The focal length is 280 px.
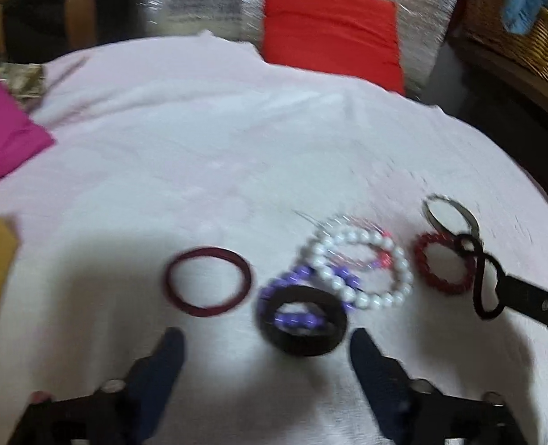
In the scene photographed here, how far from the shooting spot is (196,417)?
10.0 centimetres

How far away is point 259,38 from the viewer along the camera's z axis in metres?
0.72

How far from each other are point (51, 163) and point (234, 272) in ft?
0.89

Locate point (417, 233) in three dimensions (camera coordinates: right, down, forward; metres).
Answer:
(0.118, 0.006, 0.206)

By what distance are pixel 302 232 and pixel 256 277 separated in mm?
50

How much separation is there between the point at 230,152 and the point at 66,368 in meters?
0.22

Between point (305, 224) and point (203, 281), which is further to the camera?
point (305, 224)

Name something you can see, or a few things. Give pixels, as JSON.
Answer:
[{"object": "wide black bangle", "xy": [301, 321]}]

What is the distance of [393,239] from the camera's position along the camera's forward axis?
19.4 centimetres

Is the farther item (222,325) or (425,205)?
(425,205)

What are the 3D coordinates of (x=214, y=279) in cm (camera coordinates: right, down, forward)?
(-3.5, 3.4, 15.7)

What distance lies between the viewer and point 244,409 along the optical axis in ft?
0.35

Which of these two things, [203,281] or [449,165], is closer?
[203,281]

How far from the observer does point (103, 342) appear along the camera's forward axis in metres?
0.12

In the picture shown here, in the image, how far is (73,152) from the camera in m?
0.26

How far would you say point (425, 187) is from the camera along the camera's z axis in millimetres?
254

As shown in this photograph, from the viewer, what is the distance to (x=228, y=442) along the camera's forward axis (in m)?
0.09

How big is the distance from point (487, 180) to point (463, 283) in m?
0.26
